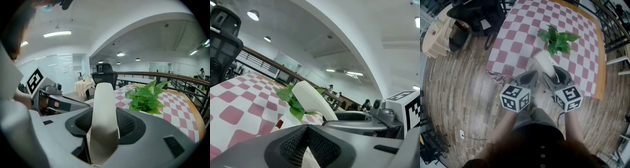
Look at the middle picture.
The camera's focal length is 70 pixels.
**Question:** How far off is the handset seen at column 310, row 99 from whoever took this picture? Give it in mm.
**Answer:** about 119 millimeters

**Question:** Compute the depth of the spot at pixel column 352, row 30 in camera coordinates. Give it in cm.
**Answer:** about 139 centimeters

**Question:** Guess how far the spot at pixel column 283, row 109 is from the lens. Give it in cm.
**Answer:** about 41 centimeters

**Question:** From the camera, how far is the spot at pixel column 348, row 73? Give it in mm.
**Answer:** about 4463 millimeters

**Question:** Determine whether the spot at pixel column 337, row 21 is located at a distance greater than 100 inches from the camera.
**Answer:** no

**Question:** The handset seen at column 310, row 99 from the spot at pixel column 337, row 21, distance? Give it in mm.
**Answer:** about 1652 millimeters

